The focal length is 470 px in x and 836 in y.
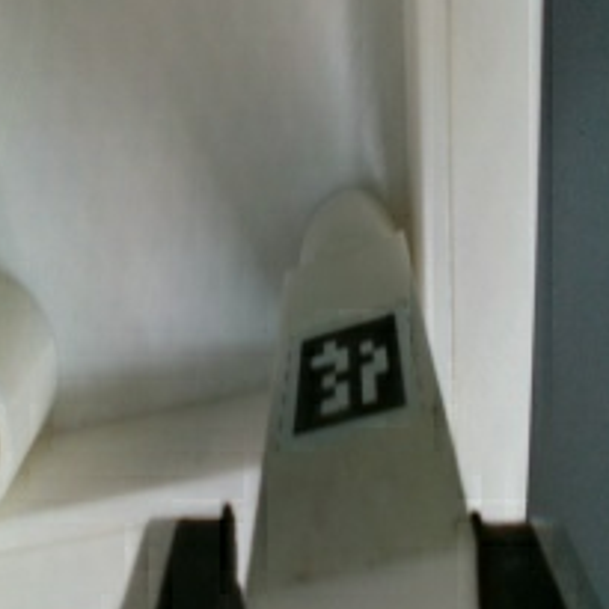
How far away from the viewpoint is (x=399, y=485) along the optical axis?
0.236ft

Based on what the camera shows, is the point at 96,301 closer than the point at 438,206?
No

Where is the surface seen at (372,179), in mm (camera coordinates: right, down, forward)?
(21, -22, 144)

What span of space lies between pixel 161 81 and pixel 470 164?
89mm

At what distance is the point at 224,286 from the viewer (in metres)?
0.15

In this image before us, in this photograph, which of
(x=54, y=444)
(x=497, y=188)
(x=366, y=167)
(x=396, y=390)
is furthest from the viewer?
(x=54, y=444)

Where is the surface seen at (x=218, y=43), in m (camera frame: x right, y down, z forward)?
(-0.025, -0.043, 0.137)

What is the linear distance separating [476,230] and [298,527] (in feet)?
0.23

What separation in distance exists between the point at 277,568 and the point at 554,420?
13.1 centimetres

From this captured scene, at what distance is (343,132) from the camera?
0.14 m

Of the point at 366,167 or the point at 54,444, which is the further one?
the point at 54,444

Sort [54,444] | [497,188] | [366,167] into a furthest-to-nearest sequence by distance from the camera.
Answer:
1. [54,444]
2. [366,167]
3. [497,188]

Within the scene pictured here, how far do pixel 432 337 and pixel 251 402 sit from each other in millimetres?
62

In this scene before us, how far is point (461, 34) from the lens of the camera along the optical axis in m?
0.11

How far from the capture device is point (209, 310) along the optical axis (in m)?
0.16

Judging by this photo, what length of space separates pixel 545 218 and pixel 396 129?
0.168 feet

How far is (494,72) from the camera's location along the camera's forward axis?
11.0 centimetres

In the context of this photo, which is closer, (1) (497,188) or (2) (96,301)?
(1) (497,188)

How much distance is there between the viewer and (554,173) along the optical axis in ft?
0.47

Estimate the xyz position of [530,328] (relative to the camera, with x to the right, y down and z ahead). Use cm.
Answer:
(6.1, 0.4, 12.5)

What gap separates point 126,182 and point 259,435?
0.199 feet

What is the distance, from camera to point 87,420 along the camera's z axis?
6.54 inches

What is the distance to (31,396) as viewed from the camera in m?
0.15
